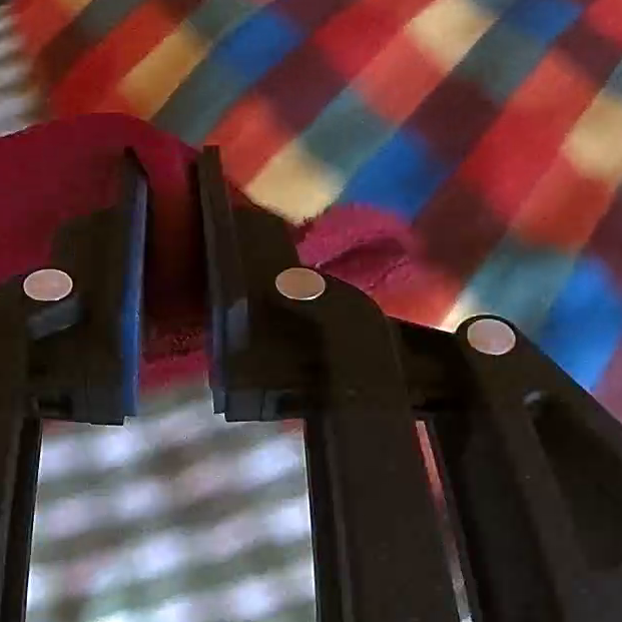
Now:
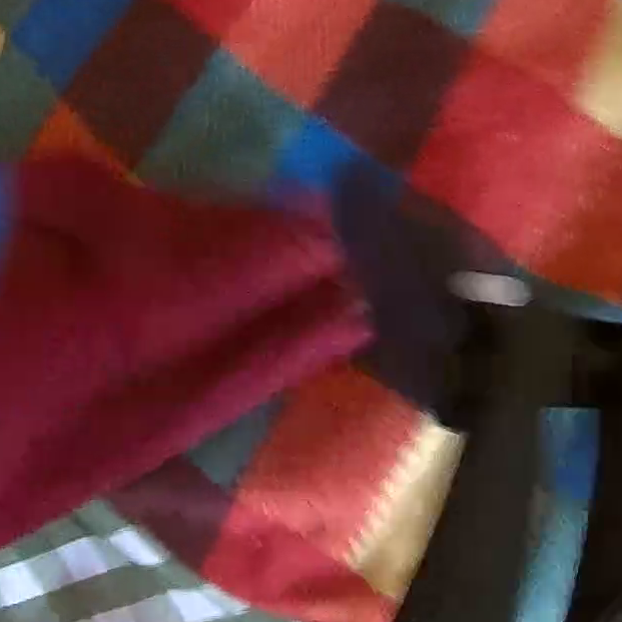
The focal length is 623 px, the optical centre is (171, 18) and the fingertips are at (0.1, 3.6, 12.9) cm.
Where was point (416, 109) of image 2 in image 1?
[466, 137]
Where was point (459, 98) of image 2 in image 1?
[490, 134]
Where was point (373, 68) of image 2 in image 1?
[439, 111]
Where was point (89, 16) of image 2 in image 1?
[269, 55]
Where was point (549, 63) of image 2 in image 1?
[548, 123]
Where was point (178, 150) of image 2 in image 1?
[322, 138]
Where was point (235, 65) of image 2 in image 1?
[363, 98]
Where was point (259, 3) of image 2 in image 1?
[381, 66]
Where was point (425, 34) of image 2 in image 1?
[474, 96]
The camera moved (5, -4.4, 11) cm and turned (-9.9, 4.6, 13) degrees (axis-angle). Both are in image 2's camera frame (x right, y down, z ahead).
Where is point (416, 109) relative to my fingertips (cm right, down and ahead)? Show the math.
In image 1: (466, 137)
Lens distortion: noticeable, but triangulation still works here
Corrected for the turn = (466, 137) rotated by (9.9, -4.6, -13) degrees = (411, -34)
Parallax in y = -34 − 109 = -143 px
Pixels from centre = -34 − 18 = -52 px
Depth = (focal length × move down − pixels from centre × move ahead) ÷ parallax = (623 × (-4.4) − (-52) × 11) ÷ (-143) = (-2741.2 − (-572)) ÷ (-143) = -2169.2 ÷ (-143) = 15.2 cm
Right of the camera ≈ 6.4 cm
Down from the camera ≈ 2.4 cm
From the fingertips = (right, down, depth) − fingertips = (6.4, 2.4, 15.2) − (0.1, 3.6, 12.9) = (6.3, -1.2, 2.3) cm
If I closed now, would that point be between the fingertips? no
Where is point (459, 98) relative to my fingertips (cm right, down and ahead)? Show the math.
In image 1: (490, 134)
Lens distortion: noticeable, but triangulation still works here
Corrected for the turn = (490, 134) rotated by (9.9, -4.6, -13) degrees = (433, -42)
Parallax in y = -42 − 98 = -140 px
Pixels from centre = -42 − 18 = -60 px
Depth = (focal length × move down − pixels from centre × move ahead) ÷ parallax = (623 × (-4.4) − (-60) × 11) ÷ (-140) = (-2741.2 − (-660)) ÷ (-140) = -2081.2 ÷ (-140) = 14.9 cm
Right of the camera ≈ 7.5 cm
Down from the camera ≈ 2.1 cm
From the fingertips = (right, down, depth) − fingertips = (7.5, 2.1, 14.9) − (0.1, 3.6, 12.9) = (7.4, -1.5, 2.0) cm
If I closed now, would that point be between the fingertips? no
